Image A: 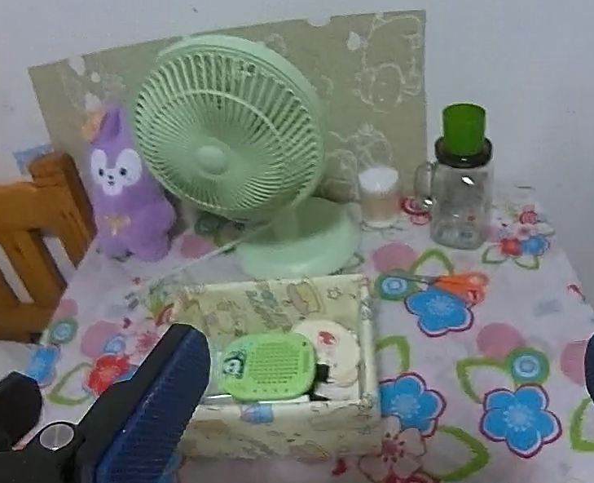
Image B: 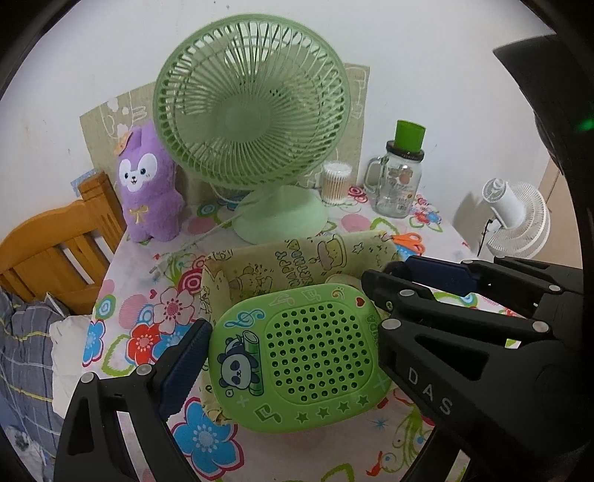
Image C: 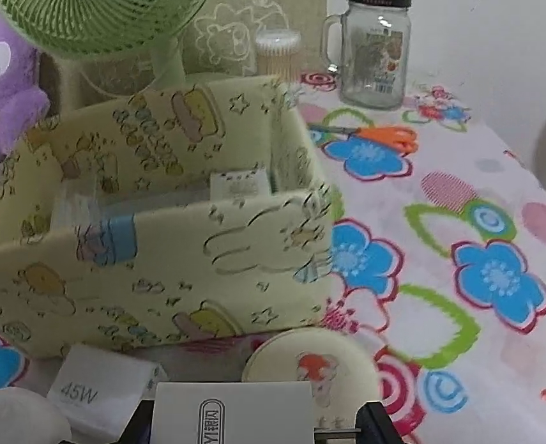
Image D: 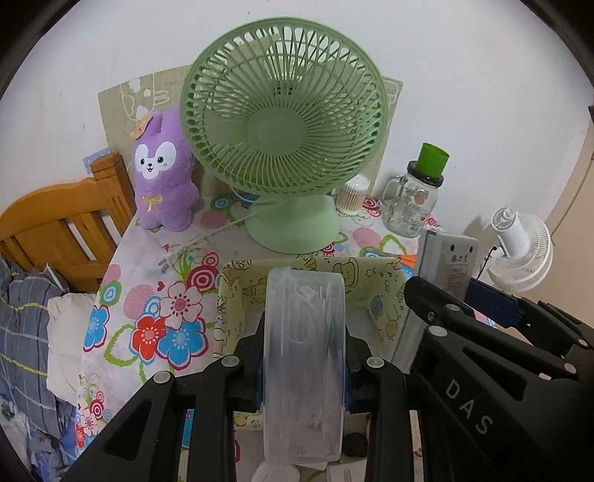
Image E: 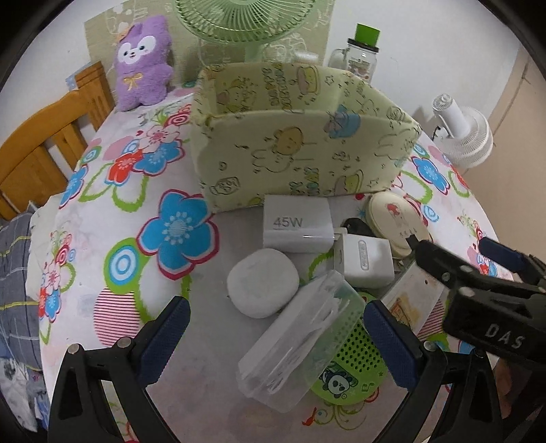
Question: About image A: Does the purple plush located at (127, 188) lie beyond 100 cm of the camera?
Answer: no

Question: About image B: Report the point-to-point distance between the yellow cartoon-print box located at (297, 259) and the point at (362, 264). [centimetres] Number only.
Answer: 8.0

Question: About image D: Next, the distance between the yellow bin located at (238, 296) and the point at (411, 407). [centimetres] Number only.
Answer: 20.7

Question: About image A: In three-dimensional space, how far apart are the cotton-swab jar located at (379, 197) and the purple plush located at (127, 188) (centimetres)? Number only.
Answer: 35.2

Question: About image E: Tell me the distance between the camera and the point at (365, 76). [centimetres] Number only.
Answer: 32.6

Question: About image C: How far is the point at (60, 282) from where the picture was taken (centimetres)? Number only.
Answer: 16.3

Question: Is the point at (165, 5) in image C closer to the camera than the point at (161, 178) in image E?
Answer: no

